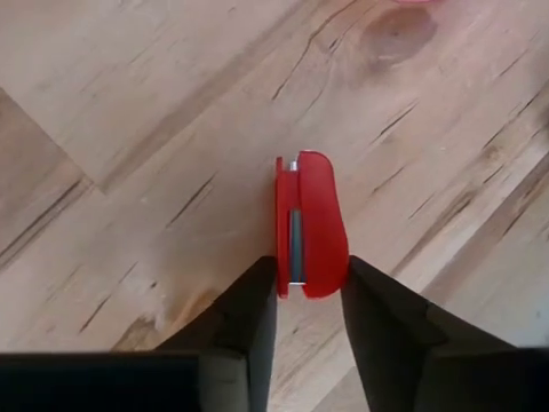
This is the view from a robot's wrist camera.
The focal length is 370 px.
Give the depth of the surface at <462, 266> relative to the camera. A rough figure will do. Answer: 12 cm.
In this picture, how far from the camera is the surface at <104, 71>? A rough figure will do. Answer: 11 cm.
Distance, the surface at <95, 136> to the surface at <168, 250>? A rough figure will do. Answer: 4 cm.
